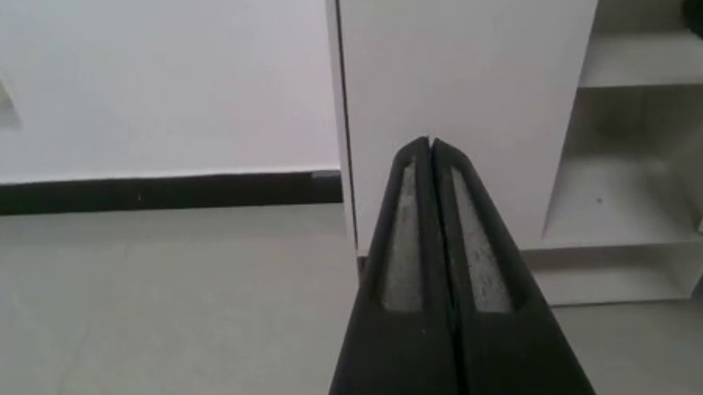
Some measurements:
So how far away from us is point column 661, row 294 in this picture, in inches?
24.7 inches.
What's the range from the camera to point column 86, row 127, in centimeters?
69.0 centimeters.
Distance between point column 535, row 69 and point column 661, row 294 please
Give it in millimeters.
403 millimeters.
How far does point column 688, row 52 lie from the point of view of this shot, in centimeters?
50.3 centimeters.
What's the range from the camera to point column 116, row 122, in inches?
27.0 inches.
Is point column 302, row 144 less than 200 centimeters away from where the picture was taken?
Yes.
